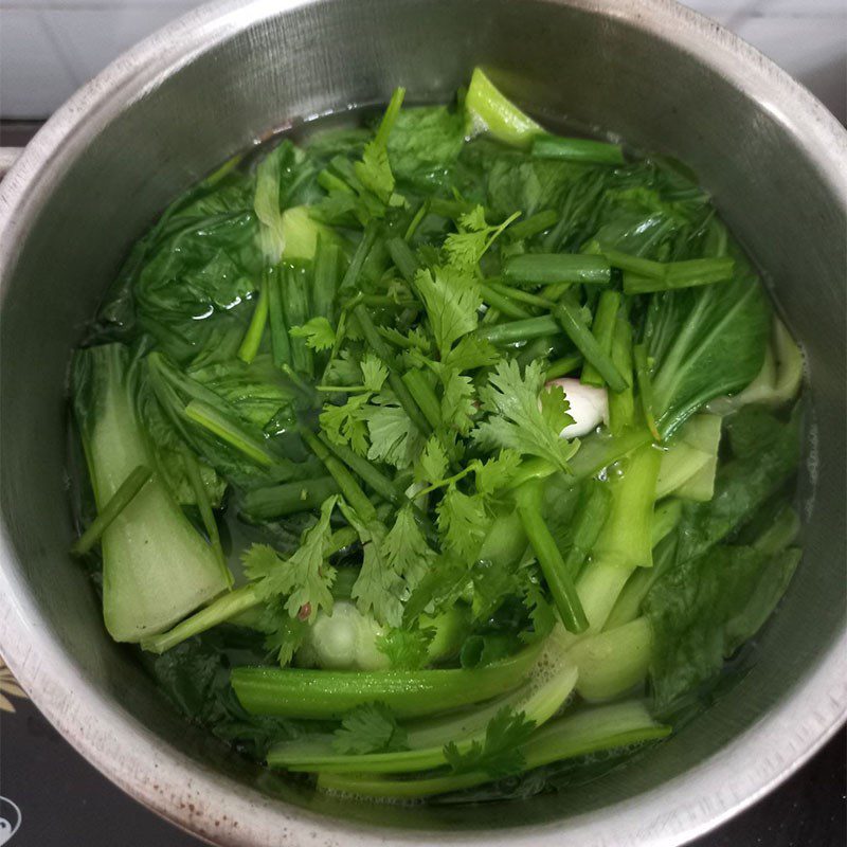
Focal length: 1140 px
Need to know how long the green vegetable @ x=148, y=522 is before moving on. roughly 7.8 centimeters
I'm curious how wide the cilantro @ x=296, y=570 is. roughly 2.4 centimeters
